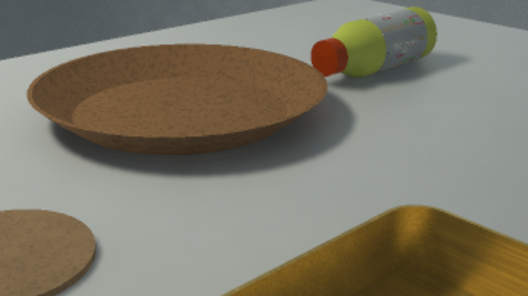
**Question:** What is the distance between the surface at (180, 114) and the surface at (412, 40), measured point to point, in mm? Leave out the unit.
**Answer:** 229

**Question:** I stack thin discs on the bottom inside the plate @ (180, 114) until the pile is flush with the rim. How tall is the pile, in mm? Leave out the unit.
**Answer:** 22

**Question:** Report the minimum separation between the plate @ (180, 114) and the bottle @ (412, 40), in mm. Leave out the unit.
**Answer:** 18

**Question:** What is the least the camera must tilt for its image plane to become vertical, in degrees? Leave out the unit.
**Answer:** 23

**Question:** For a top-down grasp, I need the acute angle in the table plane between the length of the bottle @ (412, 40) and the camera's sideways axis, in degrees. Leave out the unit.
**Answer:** 44

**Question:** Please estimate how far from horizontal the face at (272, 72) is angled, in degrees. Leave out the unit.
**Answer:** 40

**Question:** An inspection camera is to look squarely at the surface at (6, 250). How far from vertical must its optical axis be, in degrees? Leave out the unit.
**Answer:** 0

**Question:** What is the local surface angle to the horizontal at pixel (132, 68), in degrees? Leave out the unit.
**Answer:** 39

